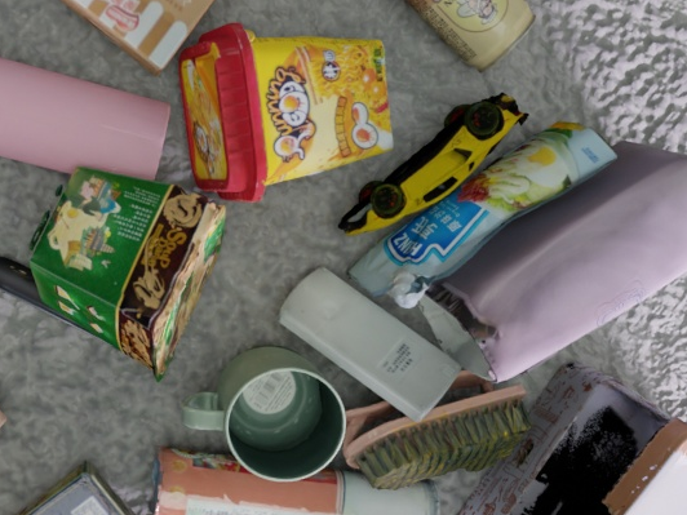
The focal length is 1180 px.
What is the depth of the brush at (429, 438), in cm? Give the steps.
Edge pixels: (341, 453), (525, 393)
Physical size across the line of sight ≈ 14.6 cm
Apparent size = sqrt((525 - 341)^2 + (453 - 393)^2) = 194 px
Distance from the camera = focal length * physical size / apparent size = 1180 * 14.6 / 194 = 88.8 cm
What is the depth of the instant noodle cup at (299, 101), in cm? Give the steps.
Edge pixels: (183, 112), (391, 112)
Physical size across the line of sight ≈ 14.4 cm
Apparent size = 391 - 183 = 208 px
Distance from the camera = focal length * physical size / apparent size = 1180 * 14.4 / 208 = 81.7 cm
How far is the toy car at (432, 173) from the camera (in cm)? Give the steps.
Edge pixels: (350, 235), (510, 96)
Physical size across the line of sight ≈ 15.4 cm
Apparent size = sqrt((510 - 350)^2 + (235 - 96)^2) = 212 px
Distance from the camera = focal length * physical size / apparent size = 1180 * 15.4 / 212 = 85.7 cm
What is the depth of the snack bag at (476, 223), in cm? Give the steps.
Edge pixels: (369, 294), (595, 131)
Physical size across the line of sight ≈ 19.9 cm
Apparent size = sqrt((595 - 369)^2 + (294 - 131)^2) = 279 px
Distance from the camera = focal length * physical size / apparent size = 1180 * 19.9 / 279 = 84.2 cm
